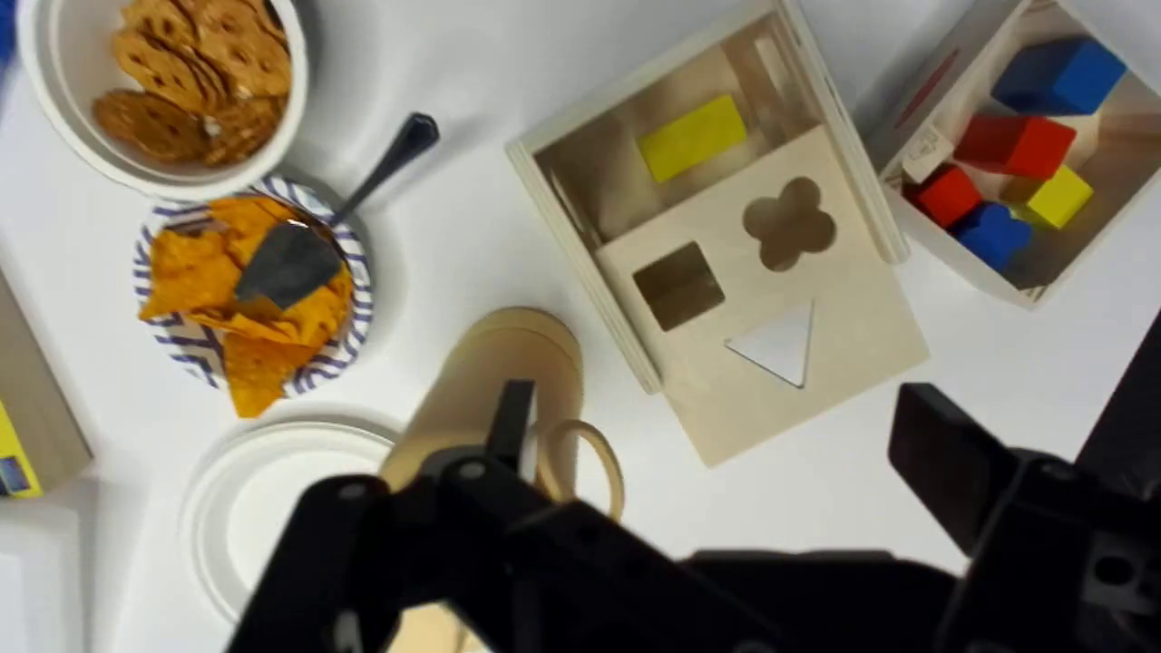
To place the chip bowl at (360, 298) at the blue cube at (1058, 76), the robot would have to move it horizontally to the right in the image.
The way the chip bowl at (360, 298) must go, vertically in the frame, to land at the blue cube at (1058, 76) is up.
